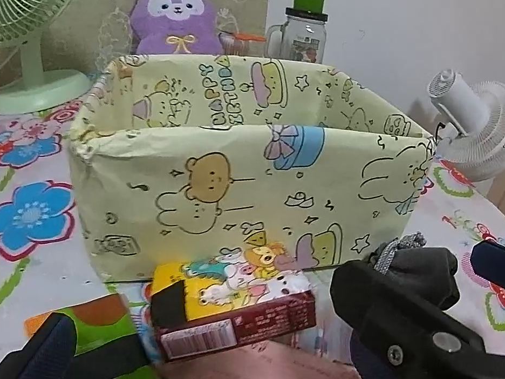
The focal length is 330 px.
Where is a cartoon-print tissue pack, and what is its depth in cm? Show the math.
Position in the image: (245, 296)
Edges: (150, 317), (303, 274)
Span in the image = √((303 - 150)² + (317 - 274)²) = 159 px
Physical span ≈ 7.0 cm
Depth = focal length × physical span / span in the image = 330 × 7.0 / 159 = 14.5 cm
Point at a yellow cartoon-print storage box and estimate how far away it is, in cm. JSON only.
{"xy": [197, 157], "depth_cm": 13.5}
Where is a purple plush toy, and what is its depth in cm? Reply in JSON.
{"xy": [173, 15], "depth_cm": 44.1}
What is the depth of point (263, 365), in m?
0.13
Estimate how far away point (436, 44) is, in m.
0.63
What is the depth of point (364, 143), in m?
0.14
